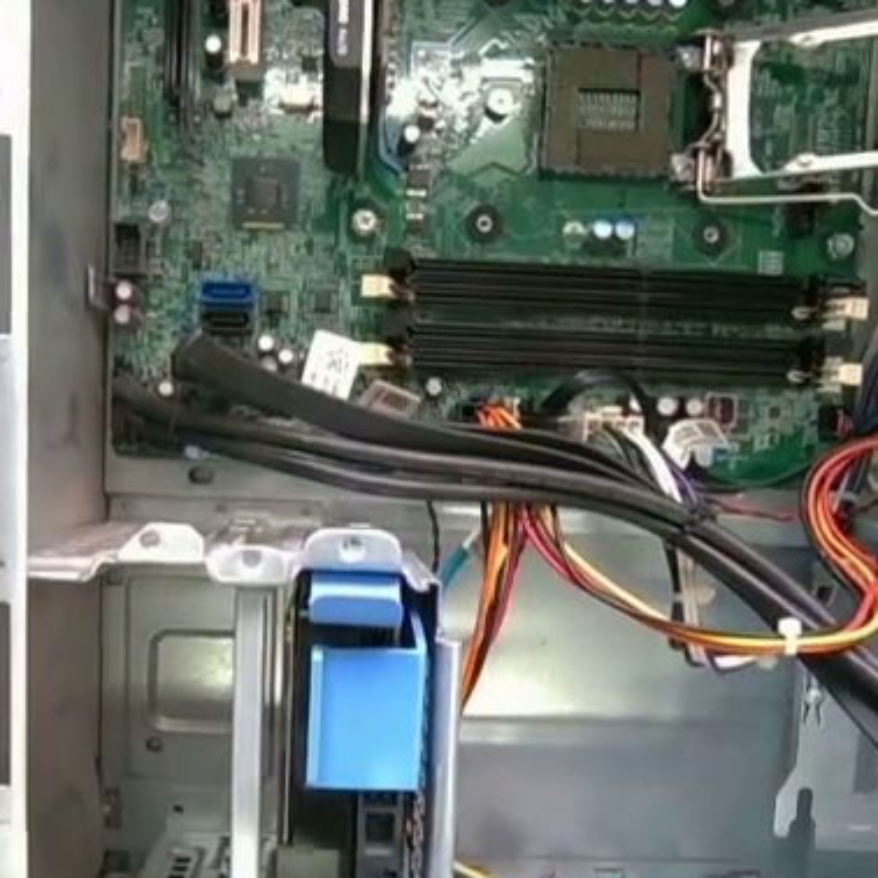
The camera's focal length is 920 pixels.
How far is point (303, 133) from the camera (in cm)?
29.4
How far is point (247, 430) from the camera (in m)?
0.239
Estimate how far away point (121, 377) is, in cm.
28.1
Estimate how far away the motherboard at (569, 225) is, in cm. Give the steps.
True size ~ 24.3 cm
Opposite edges: (113, 219), (859, 229)
Size in pixels = sqrt((859 - 113)**2 + (229 - 219)**2) = 746 px
Distance from the camera = focal length * true size / size in pixels = 920 * 24.3 / 746 = 30.0 cm
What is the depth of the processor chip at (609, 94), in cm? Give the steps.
True size ~ 4.1 cm
Opposite edges: (605, 176), (612, 48)
Size in pixels = sqrt((612 - 605)**2 + (176 - 48)**2) = 128 px
Distance from the camera = focal length * true size / size in pixels = 920 * 4.1 / 128 = 29.5 cm
